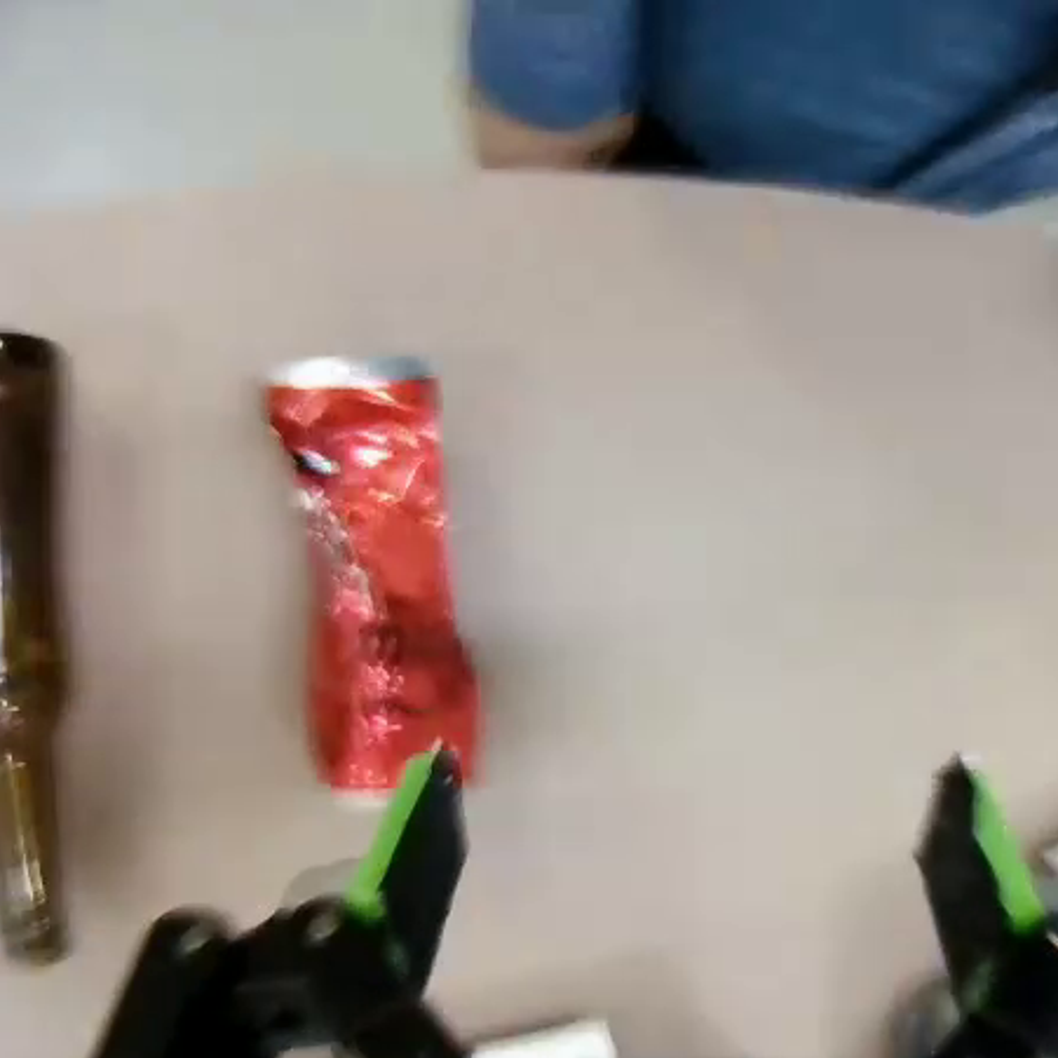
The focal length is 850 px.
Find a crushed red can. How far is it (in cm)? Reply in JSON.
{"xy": [392, 690], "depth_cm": 23.4}
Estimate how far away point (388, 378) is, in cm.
23.4
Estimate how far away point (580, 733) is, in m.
0.307
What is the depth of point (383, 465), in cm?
23.7
